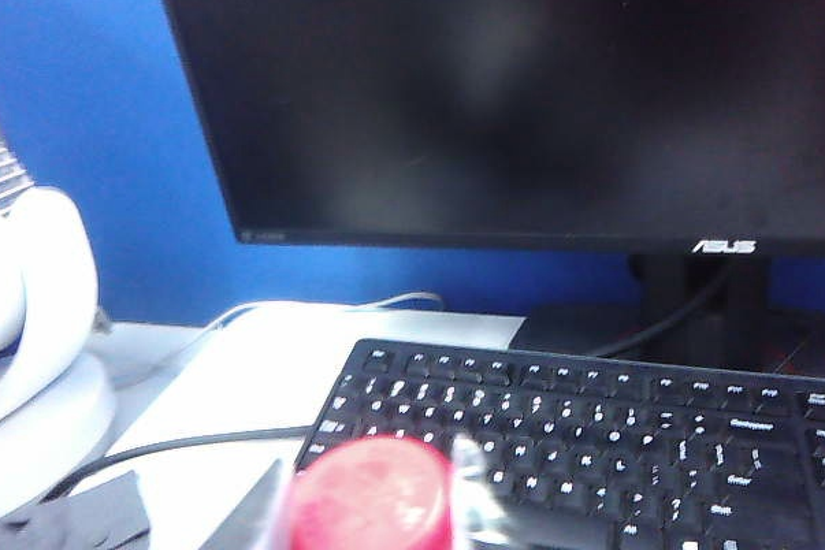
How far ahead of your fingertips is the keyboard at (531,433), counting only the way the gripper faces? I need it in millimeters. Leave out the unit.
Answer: 197
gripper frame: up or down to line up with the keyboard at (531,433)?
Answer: down
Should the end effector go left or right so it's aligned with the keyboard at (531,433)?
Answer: right
